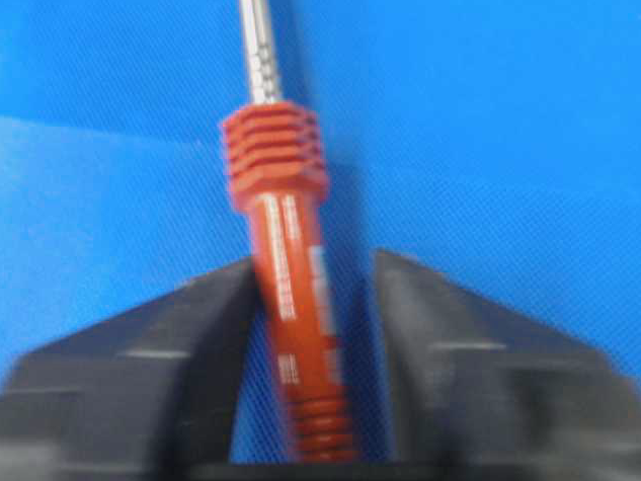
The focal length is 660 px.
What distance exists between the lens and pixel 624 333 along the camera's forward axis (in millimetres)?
141

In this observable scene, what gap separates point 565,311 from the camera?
0.491 feet

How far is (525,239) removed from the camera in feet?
0.492

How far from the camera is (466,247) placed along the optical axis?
0.493ft

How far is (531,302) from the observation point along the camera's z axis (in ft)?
0.499

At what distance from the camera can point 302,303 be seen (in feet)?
0.477

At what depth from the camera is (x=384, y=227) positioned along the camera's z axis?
154 millimetres

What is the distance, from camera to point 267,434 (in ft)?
0.518

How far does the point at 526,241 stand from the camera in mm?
150
